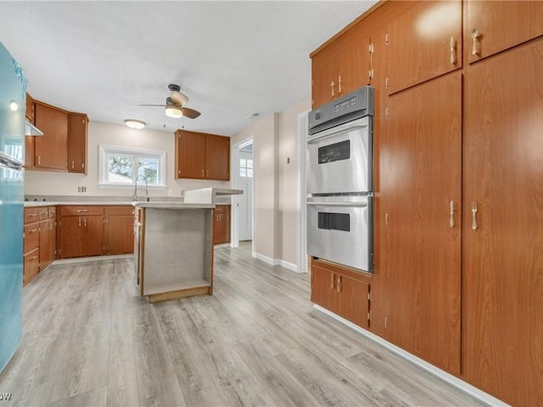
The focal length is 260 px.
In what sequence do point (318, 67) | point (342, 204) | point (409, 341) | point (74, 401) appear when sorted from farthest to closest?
point (318, 67), point (342, 204), point (409, 341), point (74, 401)

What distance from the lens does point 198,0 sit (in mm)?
1878

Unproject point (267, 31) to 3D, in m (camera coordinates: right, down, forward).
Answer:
(-0.04, -1.51, 2.23)

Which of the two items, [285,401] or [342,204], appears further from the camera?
[342,204]

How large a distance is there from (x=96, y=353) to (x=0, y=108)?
5.18 feet

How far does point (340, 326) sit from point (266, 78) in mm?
2788

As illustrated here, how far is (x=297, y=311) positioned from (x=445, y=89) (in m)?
2.03

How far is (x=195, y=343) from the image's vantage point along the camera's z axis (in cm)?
181

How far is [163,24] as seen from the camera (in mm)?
2125

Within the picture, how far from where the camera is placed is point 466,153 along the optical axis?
1394 millimetres

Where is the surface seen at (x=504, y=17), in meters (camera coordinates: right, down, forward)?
(1.11, -0.89, 1.26)

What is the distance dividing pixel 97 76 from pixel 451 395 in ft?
14.0

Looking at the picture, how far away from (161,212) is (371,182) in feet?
6.66

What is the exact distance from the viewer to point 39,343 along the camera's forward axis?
5.74ft

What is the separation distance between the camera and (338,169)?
2.10 meters

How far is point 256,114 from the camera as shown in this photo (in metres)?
4.37

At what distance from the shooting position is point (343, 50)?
215 cm

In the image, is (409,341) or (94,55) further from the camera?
(94,55)

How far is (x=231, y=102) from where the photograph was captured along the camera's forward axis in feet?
12.7

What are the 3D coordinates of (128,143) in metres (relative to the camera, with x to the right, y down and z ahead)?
(-2.83, -1.18, 4.97)

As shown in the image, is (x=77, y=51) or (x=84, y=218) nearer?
(x=77, y=51)

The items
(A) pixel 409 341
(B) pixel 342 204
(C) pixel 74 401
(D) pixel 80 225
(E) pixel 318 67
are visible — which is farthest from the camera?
(D) pixel 80 225

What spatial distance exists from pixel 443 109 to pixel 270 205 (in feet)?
10.2
